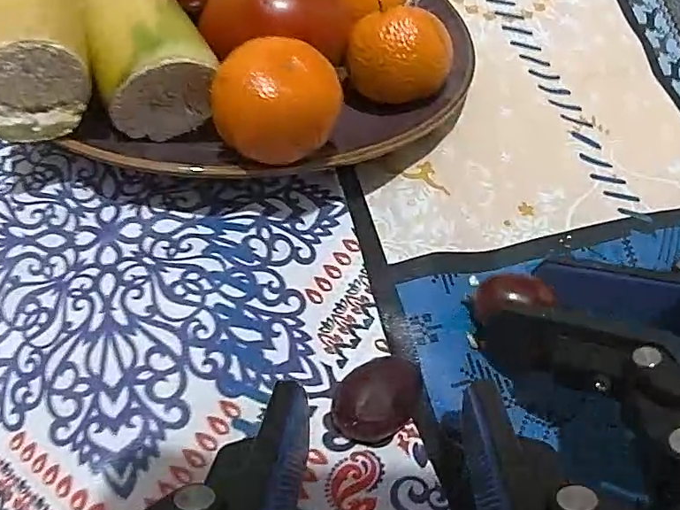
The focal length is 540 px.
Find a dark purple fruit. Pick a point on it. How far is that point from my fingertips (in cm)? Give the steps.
Where the fingertips would meet: pixel (388, 399), depth ≈ 13.1 cm
Dark purple fruit: pixel (375, 399), depth ≈ 12.5 cm
Ahead = object depth - fingertip depth = 12.5 - 13.1 = -0.6 cm
Right of the fingertips ≈ -0.3 cm
Down from the fingertips ≈ -0.1 cm
Total distance = √(ahead² + right² + down²) = √((-0.6)² + (-0.3)² + (-0.1)²) = 0.7 cm
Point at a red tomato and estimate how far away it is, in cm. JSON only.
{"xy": [256, 3], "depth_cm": 14.8}
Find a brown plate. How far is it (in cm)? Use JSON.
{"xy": [370, 132], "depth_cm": 16.6}
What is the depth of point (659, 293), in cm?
14.2
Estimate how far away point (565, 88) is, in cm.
22.4
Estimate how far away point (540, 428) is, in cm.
14.5
